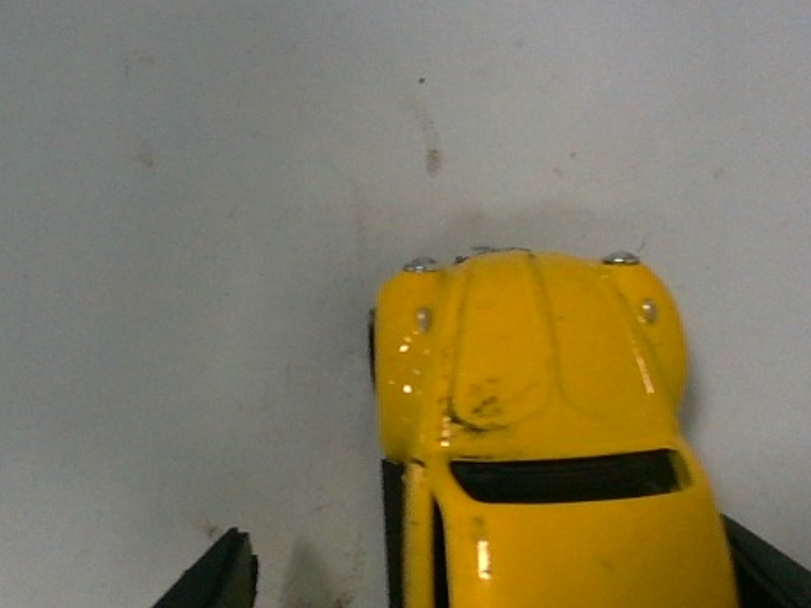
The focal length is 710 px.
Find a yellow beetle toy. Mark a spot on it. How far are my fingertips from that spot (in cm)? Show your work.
Where the fingertips would meet: pixel (440, 537), depth ≈ 10.0 cm
Yellow beetle toy: pixel (562, 532), depth ≈ 8.3 cm
Ahead = object depth − fingertip depth = 8.3 − 10.0 = -1.7 cm
Right of the fingertips ≈ 1.3 cm
Down from the fingertips ≈ -0.4 cm
Straight-line distance = √(ahead² + right² + down²) = √((-1.7)² + 1.3² + (-0.4)²) = 2.2 cm
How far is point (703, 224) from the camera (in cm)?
13.7
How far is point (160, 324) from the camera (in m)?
0.125
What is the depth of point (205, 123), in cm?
13.4
